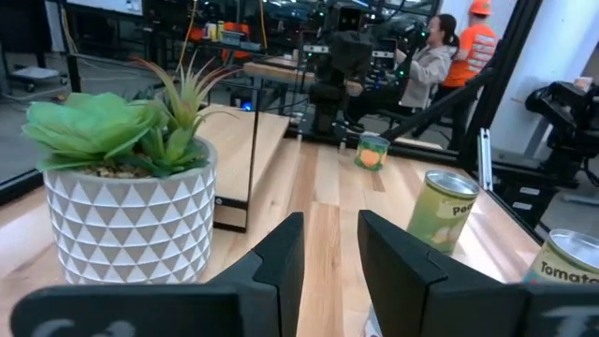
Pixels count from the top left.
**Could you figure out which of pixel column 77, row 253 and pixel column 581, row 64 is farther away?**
pixel column 581, row 64

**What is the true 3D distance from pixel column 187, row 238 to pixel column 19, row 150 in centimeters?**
225.1

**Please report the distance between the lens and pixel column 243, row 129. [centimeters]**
59.6

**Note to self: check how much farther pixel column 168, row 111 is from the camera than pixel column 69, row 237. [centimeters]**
4.5

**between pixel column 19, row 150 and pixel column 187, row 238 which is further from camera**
pixel column 19, row 150

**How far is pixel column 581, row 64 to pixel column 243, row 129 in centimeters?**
395.4

